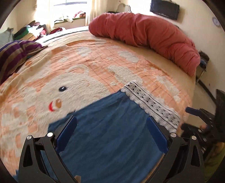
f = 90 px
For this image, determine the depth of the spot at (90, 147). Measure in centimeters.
Approx. 15.2 centimeters
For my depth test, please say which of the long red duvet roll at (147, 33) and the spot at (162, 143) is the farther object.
The long red duvet roll at (147, 33)
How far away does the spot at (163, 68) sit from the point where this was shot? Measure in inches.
Approx. 16.1 inches
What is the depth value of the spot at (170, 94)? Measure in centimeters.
Approx. 27.1 centimeters
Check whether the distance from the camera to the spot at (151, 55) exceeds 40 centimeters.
Yes
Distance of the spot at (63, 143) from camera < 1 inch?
No
